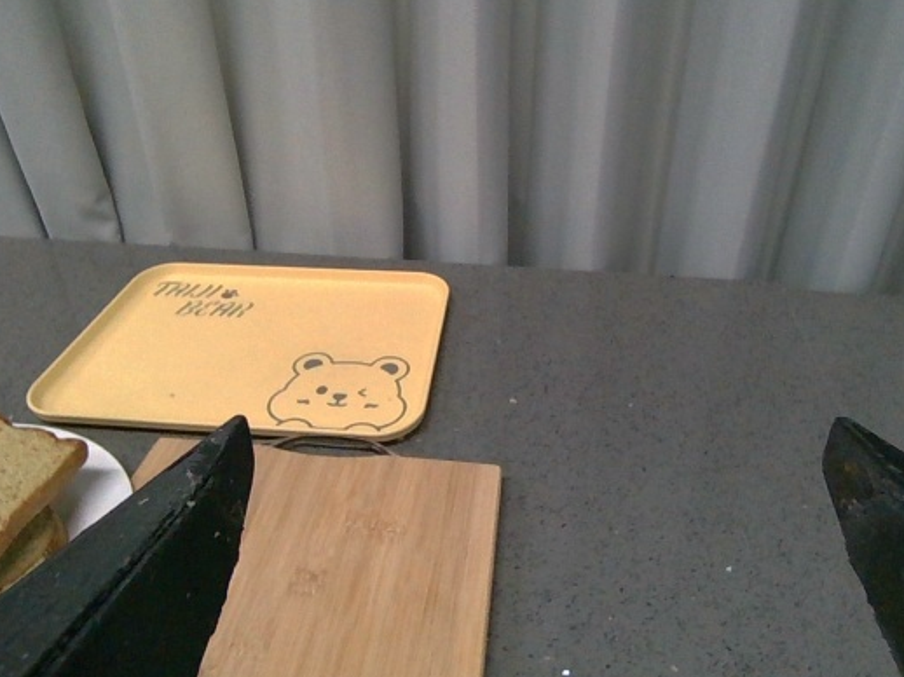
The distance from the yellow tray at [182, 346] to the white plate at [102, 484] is 18 cm.
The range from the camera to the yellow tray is 59 cm.
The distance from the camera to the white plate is 42 cm.
